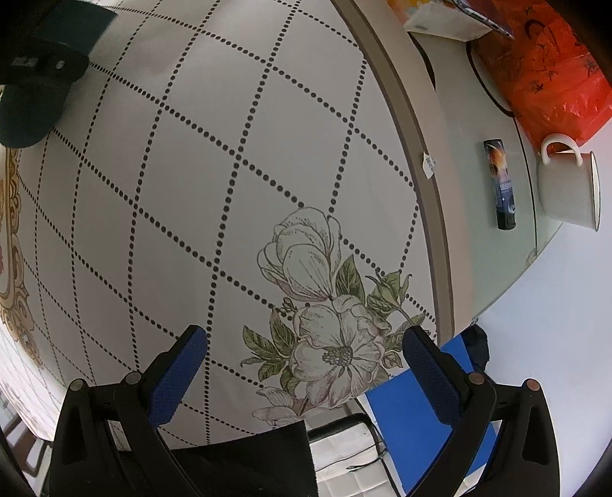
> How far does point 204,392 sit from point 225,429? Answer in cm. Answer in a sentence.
From point 225,429 to point 204,392 it is 6 cm.
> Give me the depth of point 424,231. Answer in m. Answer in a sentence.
In this image, the depth of point 424,231 is roughly 0.17 m.
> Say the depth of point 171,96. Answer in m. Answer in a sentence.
Point 171,96 is at a depth of 0.11 m.
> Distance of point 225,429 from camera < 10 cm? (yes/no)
No
